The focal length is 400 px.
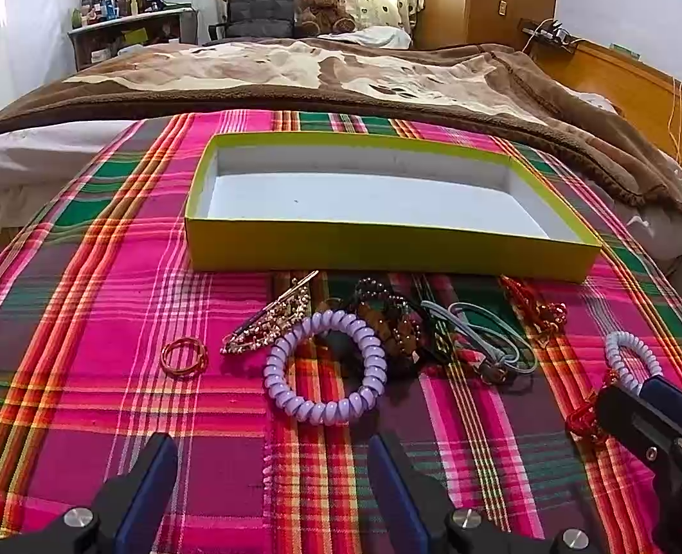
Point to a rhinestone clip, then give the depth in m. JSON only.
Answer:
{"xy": [267, 320], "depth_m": 0.178}

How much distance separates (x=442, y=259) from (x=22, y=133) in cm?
69.5

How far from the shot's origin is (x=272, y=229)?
7.91 inches

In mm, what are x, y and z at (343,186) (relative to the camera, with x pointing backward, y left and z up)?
(-311, -4, 73)

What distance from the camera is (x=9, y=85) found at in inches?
48.14

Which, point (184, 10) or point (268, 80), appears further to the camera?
point (184, 10)

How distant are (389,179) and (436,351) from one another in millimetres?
189

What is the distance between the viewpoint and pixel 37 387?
0.447ft

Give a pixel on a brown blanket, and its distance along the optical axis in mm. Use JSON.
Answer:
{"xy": [341, 76], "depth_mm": 1066}

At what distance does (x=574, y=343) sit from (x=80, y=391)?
10.58 inches

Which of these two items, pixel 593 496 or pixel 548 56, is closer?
pixel 593 496

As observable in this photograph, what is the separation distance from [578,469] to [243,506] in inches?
5.90

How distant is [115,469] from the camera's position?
0.118 metres

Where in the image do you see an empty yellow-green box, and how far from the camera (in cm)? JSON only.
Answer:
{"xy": [380, 246], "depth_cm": 21.8}

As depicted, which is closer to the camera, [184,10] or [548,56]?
[548,56]

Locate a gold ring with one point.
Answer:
(184,357)

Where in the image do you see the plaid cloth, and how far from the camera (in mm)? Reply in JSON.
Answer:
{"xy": [123, 307], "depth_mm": 183}

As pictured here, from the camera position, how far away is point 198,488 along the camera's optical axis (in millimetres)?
120

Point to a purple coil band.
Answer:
(326, 375)

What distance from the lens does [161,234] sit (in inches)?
9.35

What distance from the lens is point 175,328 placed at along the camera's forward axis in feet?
0.586

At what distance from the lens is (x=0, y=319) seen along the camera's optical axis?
0.531ft

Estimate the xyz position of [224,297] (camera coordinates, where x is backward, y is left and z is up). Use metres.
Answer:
(-0.197, 0.060, -0.010)
